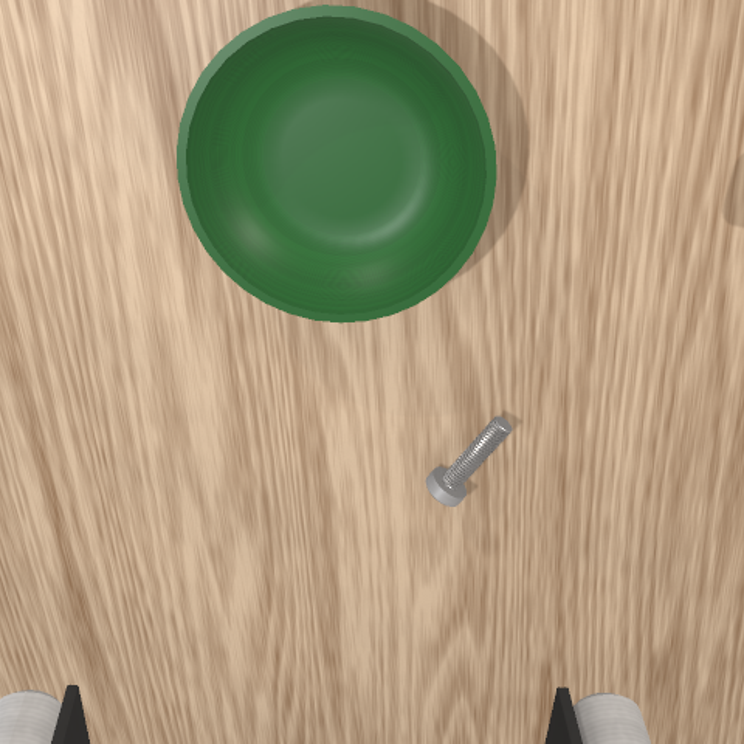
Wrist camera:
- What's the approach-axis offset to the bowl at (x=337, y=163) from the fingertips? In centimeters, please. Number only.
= 22.1
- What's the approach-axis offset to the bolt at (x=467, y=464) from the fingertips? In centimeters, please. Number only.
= 19.8
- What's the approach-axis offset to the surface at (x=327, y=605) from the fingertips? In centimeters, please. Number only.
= 21.0
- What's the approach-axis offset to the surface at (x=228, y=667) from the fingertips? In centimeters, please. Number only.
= 21.3
